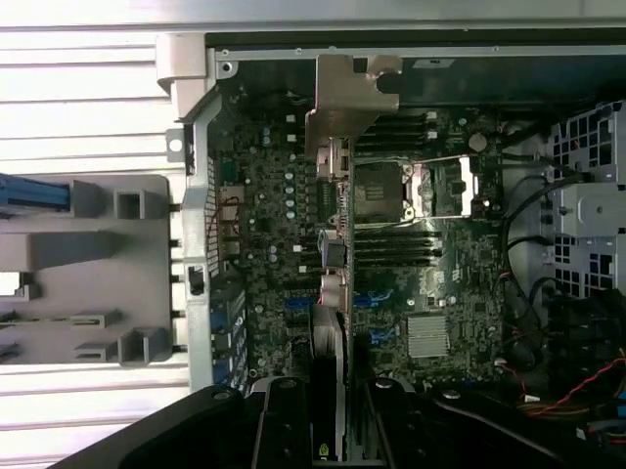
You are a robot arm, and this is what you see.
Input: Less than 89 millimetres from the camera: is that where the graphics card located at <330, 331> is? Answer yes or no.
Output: no
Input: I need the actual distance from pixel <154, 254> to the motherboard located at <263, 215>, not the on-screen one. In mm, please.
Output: They're about 131 millimetres apart.
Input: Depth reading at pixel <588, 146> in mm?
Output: 378 millimetres.
